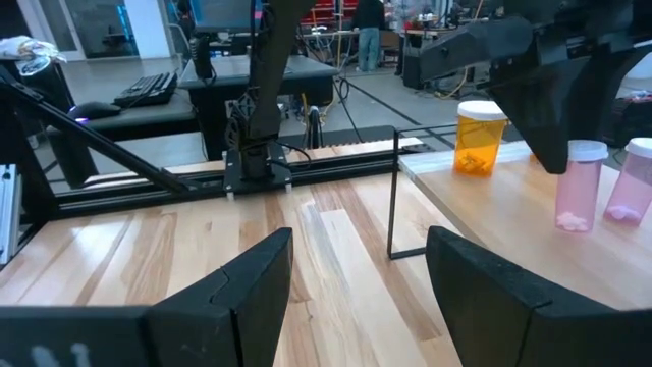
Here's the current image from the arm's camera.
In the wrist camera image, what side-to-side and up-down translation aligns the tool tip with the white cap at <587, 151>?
Move 15.5 centimeters right and 0.2 centimeters up.
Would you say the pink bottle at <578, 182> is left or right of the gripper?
The answer is right.
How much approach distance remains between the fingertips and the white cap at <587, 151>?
Approximately 11.0 centimeters.
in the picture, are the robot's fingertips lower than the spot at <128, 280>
No.
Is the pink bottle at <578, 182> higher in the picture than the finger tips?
Yes.
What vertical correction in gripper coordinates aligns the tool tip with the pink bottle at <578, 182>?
You'd move 2.2 centimeters down.
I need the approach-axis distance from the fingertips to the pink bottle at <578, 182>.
Looks like 11.5 centimeters.
